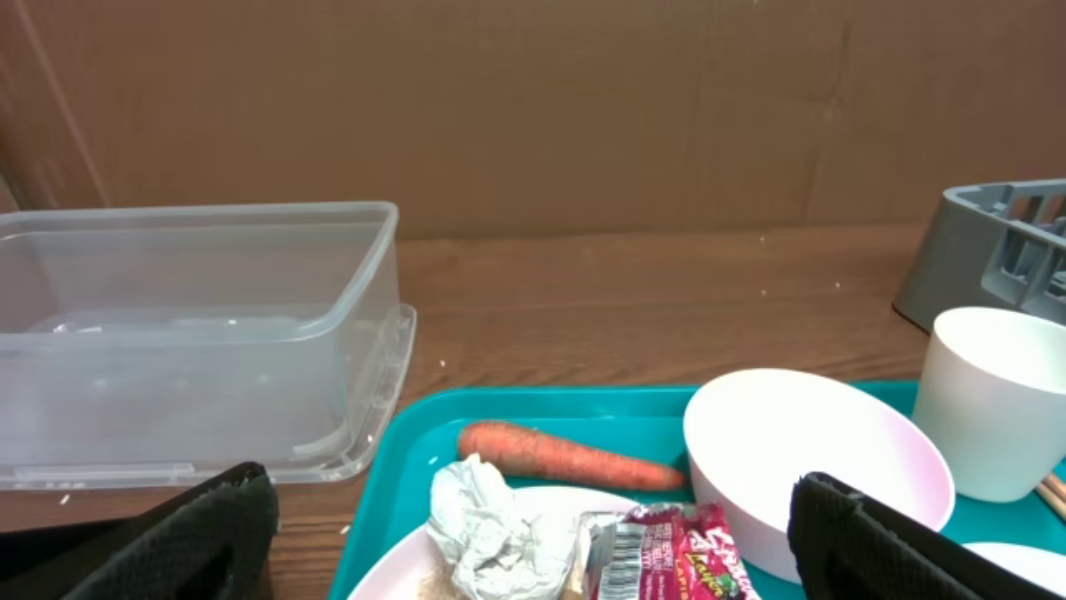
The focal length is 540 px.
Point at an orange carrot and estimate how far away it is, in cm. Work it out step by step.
Pixel: (527, 452)
Edge pixels: (460, 435), (656, 489)
Apparent span = sqrt((656 - 460)**2 + (489 - 435)**2) = 203 px
True span ~ 11.1 cm
Depth = focal length * true span / apparent span = 540 * 11.1 / 203 = 29.5 cm
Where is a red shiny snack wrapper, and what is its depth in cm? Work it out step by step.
Pixel: (663, 557)
Edge pixels: (590, 552), (737, 552)
Apparent span = 737 - 590 = 147 px
True span ~ 6.1 cm
Depth = focal length * true span / apparent span = 540 * 6.1 / 147 = 22.4 cm
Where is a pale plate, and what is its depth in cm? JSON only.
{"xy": [405, 565], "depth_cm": 24.9}
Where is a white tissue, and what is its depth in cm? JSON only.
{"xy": [508, 552], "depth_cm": 22.4}
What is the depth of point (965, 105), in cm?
57.1
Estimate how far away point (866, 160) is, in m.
0.595
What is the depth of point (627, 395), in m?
0.352
